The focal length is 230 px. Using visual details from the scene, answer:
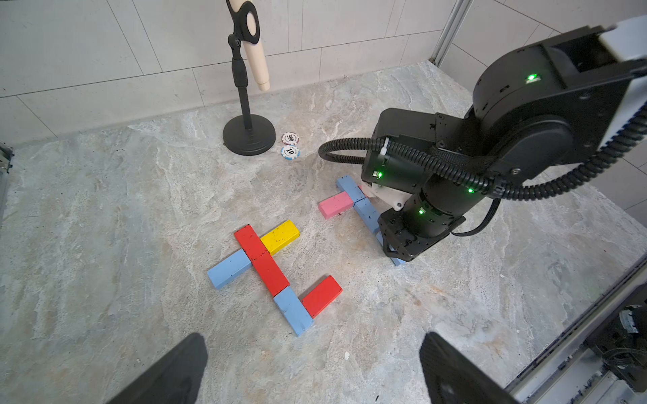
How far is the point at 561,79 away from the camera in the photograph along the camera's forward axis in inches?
5.60

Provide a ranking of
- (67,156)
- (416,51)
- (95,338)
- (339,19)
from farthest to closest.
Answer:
(416,51), (339,19), (67,156), (95,338)

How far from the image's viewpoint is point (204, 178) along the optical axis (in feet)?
1.45

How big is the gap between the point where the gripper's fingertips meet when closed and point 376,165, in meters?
0.18

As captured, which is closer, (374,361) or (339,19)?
(374,361)

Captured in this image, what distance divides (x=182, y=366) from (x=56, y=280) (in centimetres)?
41.7

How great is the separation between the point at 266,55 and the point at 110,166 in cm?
41.4

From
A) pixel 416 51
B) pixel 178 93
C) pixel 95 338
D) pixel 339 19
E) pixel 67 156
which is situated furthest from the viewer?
pixel 416 51

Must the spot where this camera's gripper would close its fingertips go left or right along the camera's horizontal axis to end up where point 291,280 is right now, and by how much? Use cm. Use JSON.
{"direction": "left", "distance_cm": 3.5}

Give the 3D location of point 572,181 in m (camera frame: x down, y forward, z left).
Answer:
(-0.020, 0.163, -0.187)

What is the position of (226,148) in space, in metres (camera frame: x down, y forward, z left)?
(-0.125, 0.485, 0.189)

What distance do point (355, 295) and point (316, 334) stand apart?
0.261 ft

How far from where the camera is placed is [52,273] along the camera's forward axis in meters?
0.33

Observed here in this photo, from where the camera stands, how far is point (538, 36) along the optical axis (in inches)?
22.97

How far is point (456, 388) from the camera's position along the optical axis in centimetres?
7.1

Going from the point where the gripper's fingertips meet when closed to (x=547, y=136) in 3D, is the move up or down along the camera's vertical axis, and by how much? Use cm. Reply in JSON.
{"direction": "up", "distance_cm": 9.8}

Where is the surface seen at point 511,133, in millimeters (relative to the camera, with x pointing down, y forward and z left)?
(-53, 164, -144)

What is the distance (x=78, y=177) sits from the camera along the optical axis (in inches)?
16.61

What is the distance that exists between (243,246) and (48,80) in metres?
0.47

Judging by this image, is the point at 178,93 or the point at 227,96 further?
the point at 227,96

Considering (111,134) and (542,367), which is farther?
(111,134)

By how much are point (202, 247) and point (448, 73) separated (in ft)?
3.08

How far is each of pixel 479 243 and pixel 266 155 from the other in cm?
45.1

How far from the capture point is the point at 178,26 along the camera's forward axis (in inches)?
17.69

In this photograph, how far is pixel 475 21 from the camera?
2.242ft

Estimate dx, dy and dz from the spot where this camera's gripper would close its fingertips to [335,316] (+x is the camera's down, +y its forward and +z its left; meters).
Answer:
(0.096, 0.239, -0.032)

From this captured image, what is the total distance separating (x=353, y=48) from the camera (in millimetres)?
653
